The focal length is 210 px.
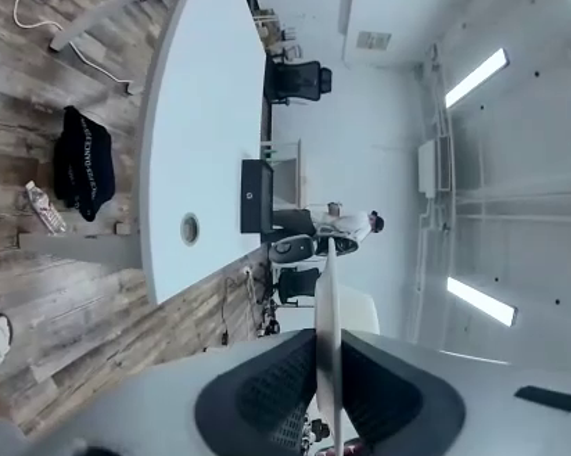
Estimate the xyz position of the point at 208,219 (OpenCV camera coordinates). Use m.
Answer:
(-0.175, -0.019, 0.473)

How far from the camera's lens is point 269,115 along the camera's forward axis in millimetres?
3480

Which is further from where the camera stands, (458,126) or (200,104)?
(458,126)

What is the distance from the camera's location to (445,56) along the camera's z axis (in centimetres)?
207.6

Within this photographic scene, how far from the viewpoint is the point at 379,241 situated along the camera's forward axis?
3.349m

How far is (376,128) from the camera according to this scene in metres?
3.188

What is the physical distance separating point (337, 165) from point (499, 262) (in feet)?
9.467

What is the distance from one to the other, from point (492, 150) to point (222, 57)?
309.7 centimetres

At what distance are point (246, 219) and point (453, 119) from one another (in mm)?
3765

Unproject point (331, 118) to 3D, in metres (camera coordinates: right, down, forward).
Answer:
(0.756, -1.911, 3.306)

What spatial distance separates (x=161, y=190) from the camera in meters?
0.322

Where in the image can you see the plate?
[327,320]

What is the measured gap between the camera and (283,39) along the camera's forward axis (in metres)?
2.624

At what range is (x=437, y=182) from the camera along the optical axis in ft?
8.305

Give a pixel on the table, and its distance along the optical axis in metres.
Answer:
(205, 110), 0.432 metres

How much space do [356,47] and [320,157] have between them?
2.007 m

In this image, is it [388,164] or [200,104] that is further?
[388,164]

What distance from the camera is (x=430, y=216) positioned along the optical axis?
8.921 feet

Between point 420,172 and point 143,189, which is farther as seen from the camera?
point 420,172
